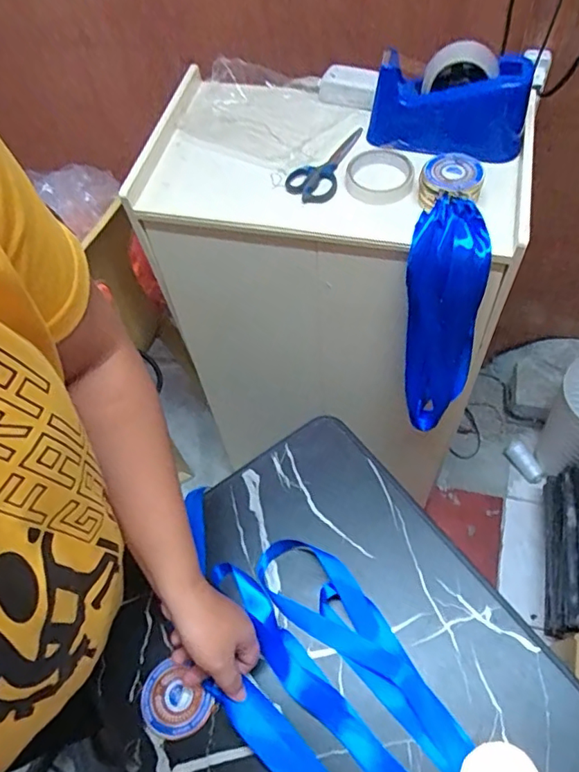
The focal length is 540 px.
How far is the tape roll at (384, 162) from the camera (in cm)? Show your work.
Edge pixels: (344, 177), (415, 177)
Physical size ≈ 9.3 cm
Apparent size = 415 - 344 = 71 px
Depth = focal length * physical size / apparent size = 540 * 9.3 / 71 = 70.7 cm
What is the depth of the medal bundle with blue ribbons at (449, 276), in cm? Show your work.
Edge pixels: (466, 156), (422, 432)
Physical size ≈ 39.2 cm
Apparent size = sqrt((466 - 422)^2 + (432 - 156)^2) = 279 px
Depth = focal length * physical size / apparent size = 540 * 39.2 / 279 = 75.9 cm
